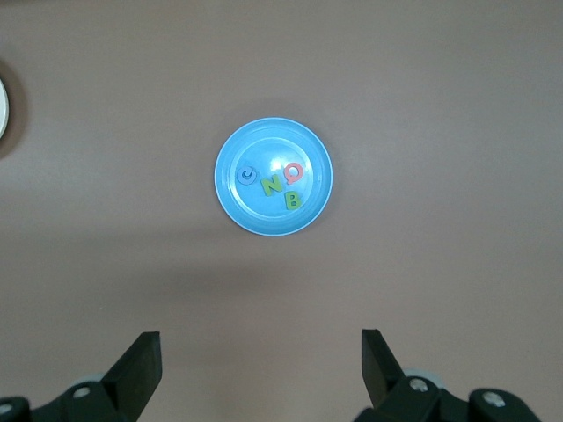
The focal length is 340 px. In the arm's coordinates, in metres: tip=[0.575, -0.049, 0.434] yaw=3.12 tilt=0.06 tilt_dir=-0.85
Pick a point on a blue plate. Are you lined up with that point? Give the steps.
Blue plate: pixel (274, 226)
Going straight down, the gripper lands at: (285, 231)
Error right in the picture ≈ -0.020 m
Error up in the picture ≈ 0.007 m
Picture right, in the arm's axes = (cos(yaw), sin(yaw)) = (cos(3.12), sin(3.12)) = (-1.000, 0.022)
Picture up, in the arm's axes = (-sin(yaw), cos(yaw)) = (-0.022, -1.000)
Move = error right × picture right + error up × picture up = -0.020 × (-1.000, 0.022) + 0.007 × (-0.022, -1.000) = (0.020, -0.007) m
Goal = tip + move = (0.575, -0.049) + (0.020, -0.007) = (0.595, -0.056) m
Length of the move = √(0.020² + (-0.007)²) = 0.021 m
Lined up (within 0.02 m)? 0.021 ≥ 0.02, so no
